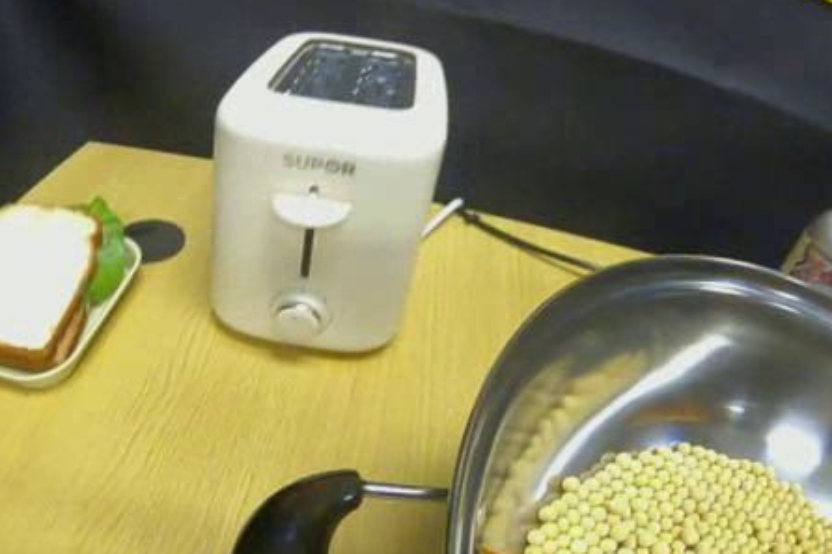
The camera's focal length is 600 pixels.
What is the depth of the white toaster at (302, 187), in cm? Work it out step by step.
Actual size ≈ 10.7 cm
Edges: (215, 174), (431, 207)
Size in pixels = √((431 − 215)² + (207 − 174)²) = 219 px
Depth = focal length × actual size / size in pixels = 600 × 10.7 / 219 = 29.3 cm
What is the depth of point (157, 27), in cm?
47.2
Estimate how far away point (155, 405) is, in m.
0.297
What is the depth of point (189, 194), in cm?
45.3
